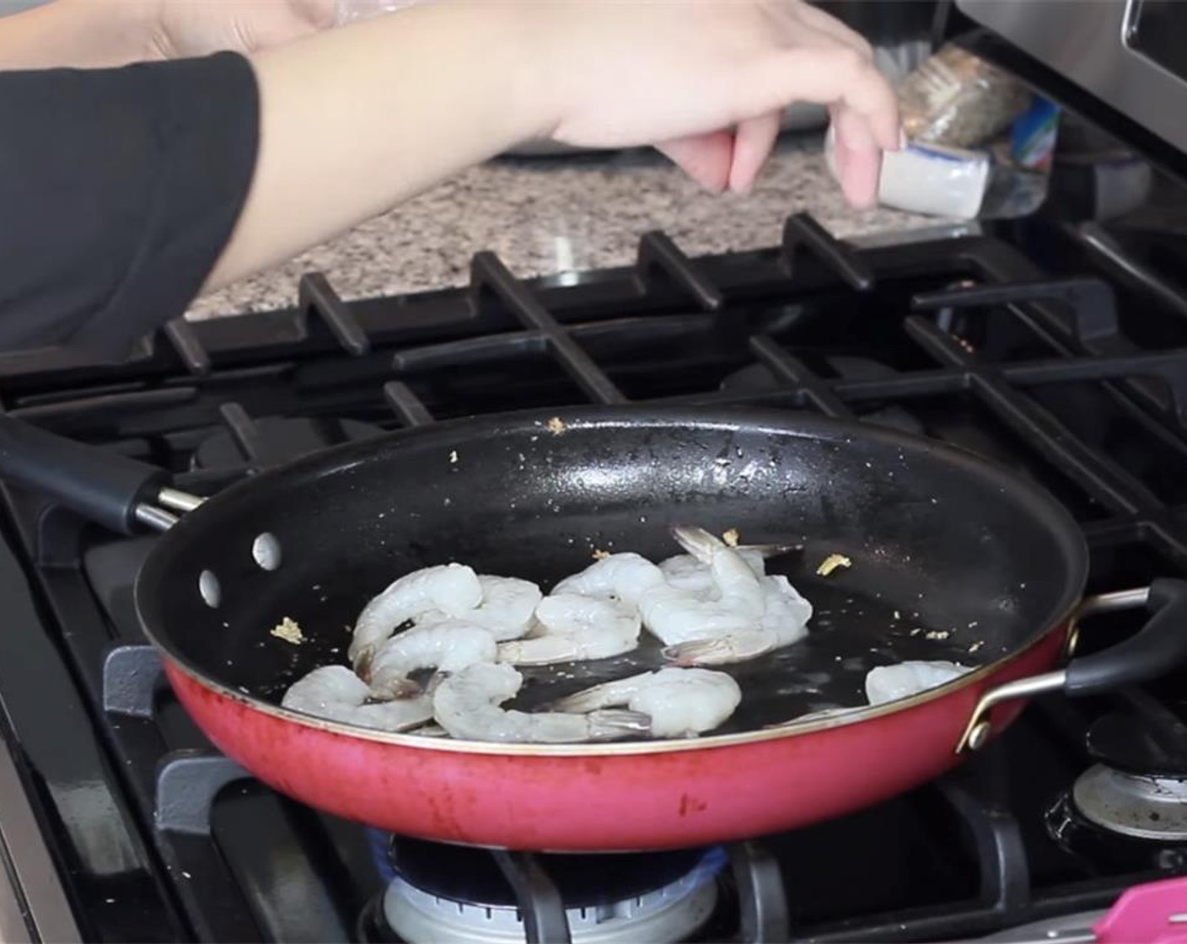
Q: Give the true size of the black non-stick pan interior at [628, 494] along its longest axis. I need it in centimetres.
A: 31.4
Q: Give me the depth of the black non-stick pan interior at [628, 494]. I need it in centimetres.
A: 115.0
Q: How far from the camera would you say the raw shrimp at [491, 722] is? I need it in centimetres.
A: 96.0
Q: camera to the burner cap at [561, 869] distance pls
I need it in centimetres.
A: 96.7
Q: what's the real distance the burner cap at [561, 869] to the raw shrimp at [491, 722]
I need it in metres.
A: 0.049
